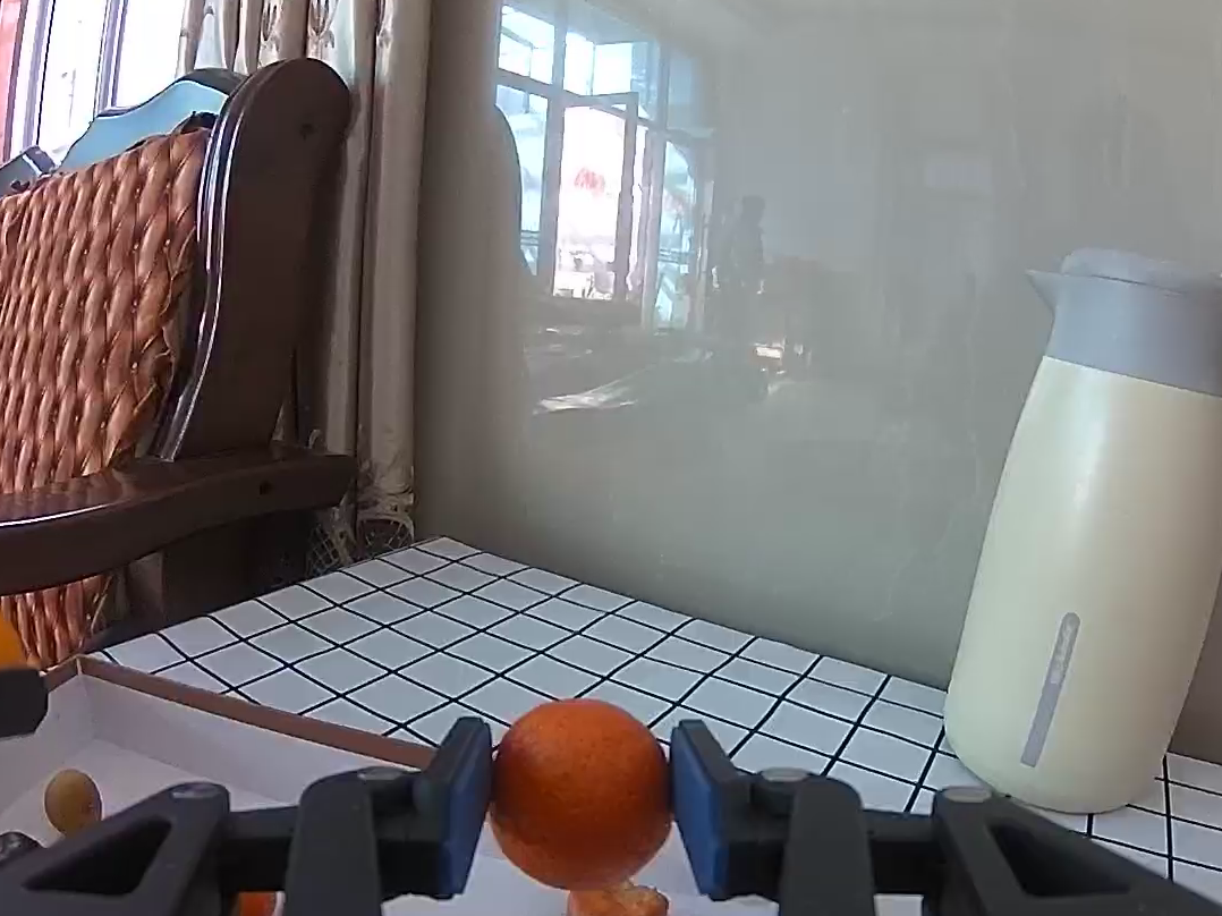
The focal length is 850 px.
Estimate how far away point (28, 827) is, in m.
0.291
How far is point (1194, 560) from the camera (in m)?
0.321
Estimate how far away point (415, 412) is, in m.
0.746
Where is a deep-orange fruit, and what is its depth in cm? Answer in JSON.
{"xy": [579, 805], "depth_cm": 12.3}
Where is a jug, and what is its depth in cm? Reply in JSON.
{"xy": [1102, 553], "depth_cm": 33.3}
